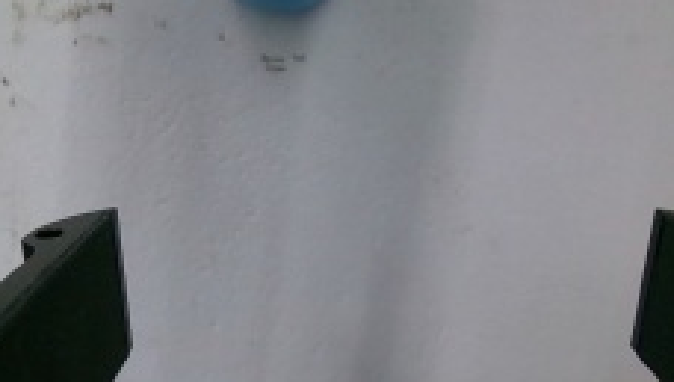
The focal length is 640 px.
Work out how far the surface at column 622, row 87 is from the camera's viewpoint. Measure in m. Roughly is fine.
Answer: It's about 0.22 metres away.
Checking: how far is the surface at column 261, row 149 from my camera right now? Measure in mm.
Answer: The surface at column 261, row 149 sits about 234 millimetres away.
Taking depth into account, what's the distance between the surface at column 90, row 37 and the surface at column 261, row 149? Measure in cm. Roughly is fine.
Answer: 8 centimetres
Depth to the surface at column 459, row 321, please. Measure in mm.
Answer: Roughly 232 millimetres.
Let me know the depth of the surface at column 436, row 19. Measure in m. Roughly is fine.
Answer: The camera is 0.23 metres from the surface at column 436, row 19.
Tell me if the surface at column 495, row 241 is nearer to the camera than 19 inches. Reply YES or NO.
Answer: YES.
